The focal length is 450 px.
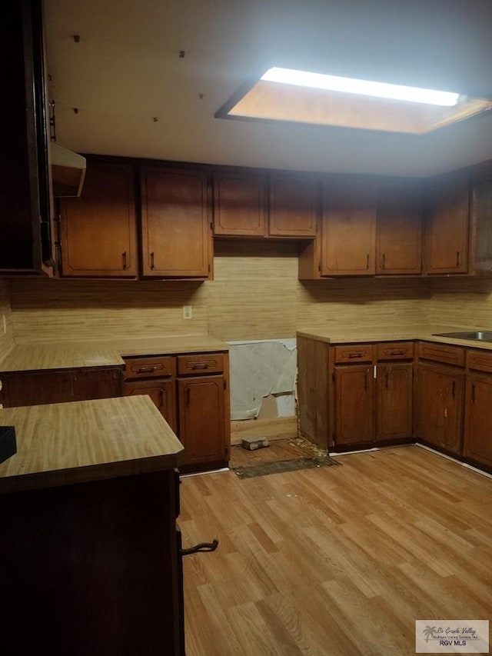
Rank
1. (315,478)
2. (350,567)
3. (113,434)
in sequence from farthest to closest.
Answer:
(315,478) > (350,567) > (113,434)

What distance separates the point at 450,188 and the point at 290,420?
234 cm

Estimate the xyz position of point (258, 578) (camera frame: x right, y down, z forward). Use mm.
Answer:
(58, 1137, 2041)

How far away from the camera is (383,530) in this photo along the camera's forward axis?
2418mm

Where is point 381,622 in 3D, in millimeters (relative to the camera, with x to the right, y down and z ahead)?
(530, 1149, 1756)

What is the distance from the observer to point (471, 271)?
352 centimetres

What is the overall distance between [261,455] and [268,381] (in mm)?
641

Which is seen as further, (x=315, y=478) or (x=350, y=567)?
(x=315, y=478)

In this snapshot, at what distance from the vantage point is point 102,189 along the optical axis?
9.98ft

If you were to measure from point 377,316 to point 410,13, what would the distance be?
2.95 meters

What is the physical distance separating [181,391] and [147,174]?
1.52 m

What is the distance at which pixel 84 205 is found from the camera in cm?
302

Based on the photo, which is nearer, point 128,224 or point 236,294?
point 128,224

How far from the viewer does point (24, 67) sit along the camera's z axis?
1.02 m

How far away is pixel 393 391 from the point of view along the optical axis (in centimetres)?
360

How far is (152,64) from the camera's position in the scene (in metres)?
1.78

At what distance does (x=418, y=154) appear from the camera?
3104mm

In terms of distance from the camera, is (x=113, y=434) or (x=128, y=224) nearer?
(x=113, y=434)

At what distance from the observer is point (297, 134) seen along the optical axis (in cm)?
261

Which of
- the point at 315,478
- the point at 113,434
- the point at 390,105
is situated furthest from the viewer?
the point at 315,478

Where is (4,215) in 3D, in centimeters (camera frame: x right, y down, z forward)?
(-55, -26, 103)

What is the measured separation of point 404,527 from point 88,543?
76.2 inches

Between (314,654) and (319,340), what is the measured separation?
226 cm
